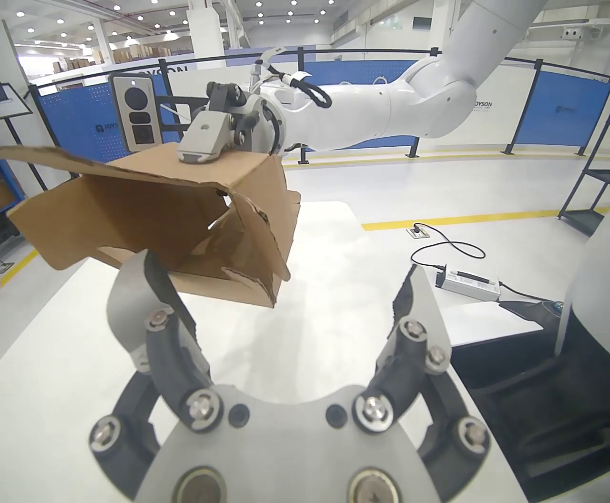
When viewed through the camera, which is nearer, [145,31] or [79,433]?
[79,433]

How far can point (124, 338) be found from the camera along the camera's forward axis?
7.8cm

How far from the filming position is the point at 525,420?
0.454 meters

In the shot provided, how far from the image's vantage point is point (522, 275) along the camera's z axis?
4.015 feet

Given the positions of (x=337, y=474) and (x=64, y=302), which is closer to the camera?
(x=337, y=474)

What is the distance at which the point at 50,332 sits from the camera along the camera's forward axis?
1.010ft

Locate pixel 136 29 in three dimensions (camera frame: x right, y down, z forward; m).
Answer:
(-3.057, -4.474, 4.052)

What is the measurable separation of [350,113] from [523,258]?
5.638 feet

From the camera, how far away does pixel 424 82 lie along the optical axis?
345 mm

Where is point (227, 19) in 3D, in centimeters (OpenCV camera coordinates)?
(-126.8, -466.7, 418.1)

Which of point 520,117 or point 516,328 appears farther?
point 520,117

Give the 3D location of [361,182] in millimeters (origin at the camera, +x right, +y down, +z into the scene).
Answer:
(750, -777, 2411)

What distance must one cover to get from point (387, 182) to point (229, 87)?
256.6 cm

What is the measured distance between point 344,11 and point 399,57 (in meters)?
4.210

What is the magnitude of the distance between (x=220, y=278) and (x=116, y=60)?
6.165m

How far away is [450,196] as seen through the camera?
6.815 feet

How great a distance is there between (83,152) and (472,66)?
3.744 meters

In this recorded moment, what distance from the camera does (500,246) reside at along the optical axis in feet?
4.726

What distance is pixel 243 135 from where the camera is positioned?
0.551ft

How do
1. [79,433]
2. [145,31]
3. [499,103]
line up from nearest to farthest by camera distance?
[79,433] < [499,103] < [145,31]

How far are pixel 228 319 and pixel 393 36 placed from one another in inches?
252.80

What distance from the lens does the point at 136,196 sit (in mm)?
136

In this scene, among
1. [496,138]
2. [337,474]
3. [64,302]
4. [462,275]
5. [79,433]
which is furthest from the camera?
[496,138]
